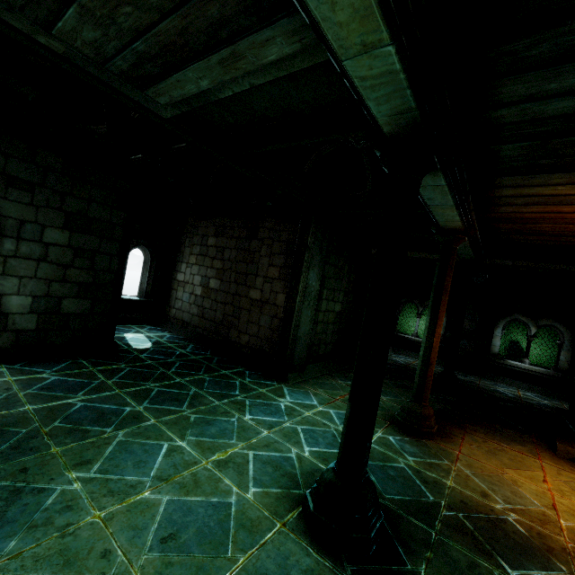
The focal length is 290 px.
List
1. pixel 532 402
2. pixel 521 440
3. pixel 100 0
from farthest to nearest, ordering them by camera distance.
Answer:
1. pixel 532 402
2. pixel 521 440
3. pixel 100 0

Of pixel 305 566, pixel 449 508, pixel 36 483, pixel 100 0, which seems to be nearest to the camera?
pixel 100 0

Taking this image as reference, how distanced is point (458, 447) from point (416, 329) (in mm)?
9464

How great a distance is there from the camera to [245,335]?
859 cm

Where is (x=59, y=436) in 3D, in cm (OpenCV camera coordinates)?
(-292, 191, 368)

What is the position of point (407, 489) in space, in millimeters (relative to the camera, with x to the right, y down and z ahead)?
(1629, 2739, 3904)

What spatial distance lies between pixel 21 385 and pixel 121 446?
2521mm

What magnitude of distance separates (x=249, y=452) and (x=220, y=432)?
62 centimetres

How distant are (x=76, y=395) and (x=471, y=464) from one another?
22.0 feet

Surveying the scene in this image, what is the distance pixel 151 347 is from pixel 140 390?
294cm

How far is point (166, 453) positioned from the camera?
3.73 meters

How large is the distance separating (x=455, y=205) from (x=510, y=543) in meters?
4.28

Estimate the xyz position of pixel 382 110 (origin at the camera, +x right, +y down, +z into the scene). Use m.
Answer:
(0.82, -1.52, 2.47)

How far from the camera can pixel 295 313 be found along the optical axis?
24.5ft

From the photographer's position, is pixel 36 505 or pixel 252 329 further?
pixel 252 329

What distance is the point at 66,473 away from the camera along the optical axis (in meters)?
3.10

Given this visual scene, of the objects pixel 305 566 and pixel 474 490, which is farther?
pixel 474 490

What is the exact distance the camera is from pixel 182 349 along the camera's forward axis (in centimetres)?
846

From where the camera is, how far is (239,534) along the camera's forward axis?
9.06 ft

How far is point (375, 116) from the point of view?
2562 mm

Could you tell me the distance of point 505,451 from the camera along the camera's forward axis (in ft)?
18.4

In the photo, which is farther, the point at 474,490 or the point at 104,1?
the point at 474,490

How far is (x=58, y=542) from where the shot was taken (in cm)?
238
